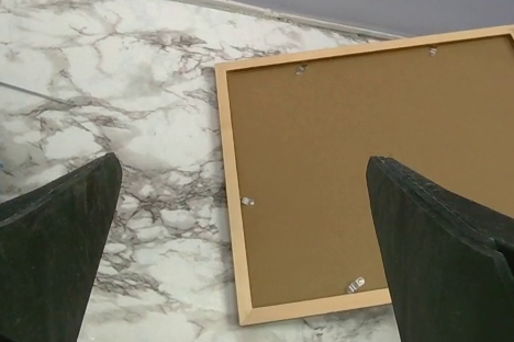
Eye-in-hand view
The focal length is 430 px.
[request] The small metal clip at (357, 284), relative to the gripper: left side or right side?
(1) left
(2) right
[reply] (2)
[request] How much reach is still needed along the approach axis to get level with the small metal clip at (357, 284)?
(1) 16 cm
(2) 8 cm
[reply] (2)
